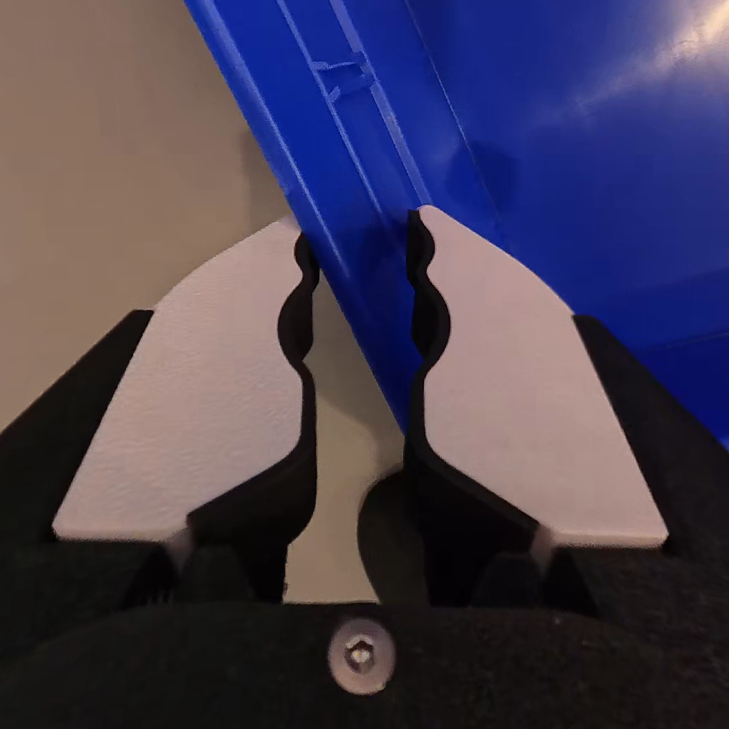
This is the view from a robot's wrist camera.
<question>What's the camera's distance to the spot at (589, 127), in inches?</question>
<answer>Approx. 6.6 inches.</answer>
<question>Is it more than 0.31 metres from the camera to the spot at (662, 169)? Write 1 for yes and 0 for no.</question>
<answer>0</answer>
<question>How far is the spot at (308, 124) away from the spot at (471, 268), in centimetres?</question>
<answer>Approx. 4.7 centimetres.</answer>
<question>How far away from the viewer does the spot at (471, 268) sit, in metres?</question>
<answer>Approx. 0.104 metres.</answer>
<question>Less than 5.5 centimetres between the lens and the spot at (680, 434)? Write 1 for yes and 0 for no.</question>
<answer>0</answer>
